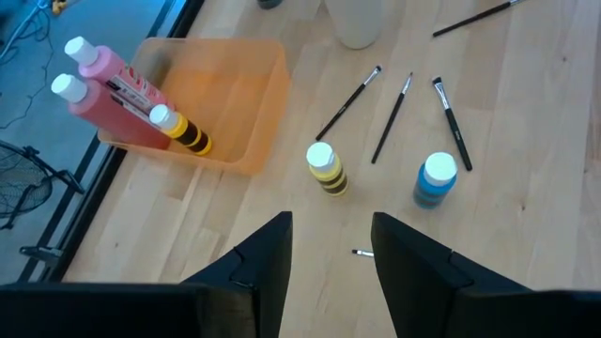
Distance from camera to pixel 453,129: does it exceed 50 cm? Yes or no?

no

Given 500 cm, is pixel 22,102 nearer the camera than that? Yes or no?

yes

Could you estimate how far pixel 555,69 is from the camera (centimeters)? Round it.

Around 37 cm.

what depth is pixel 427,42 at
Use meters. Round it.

The camera is 0.43 m from pixel 427,42.

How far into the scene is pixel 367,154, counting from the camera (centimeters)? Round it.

About 40 cm.

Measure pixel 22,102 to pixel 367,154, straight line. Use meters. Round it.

Straight line: 2.66 m.

